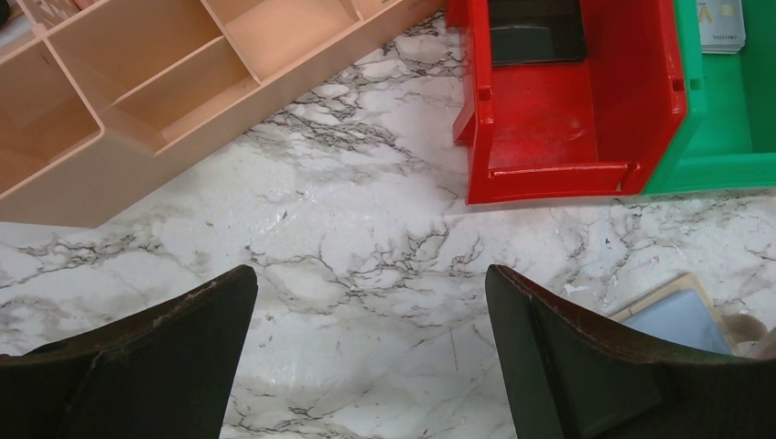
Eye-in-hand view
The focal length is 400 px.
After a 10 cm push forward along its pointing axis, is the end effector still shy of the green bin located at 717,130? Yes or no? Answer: yes
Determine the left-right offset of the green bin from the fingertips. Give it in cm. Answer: right by 26 cm
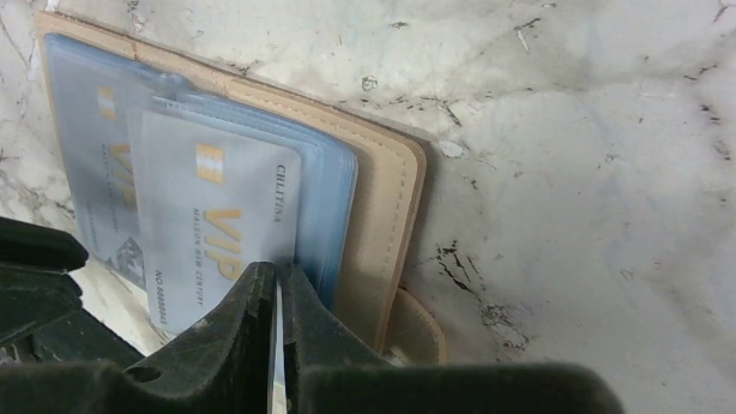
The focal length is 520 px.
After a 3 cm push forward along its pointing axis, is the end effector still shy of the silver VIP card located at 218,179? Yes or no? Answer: no
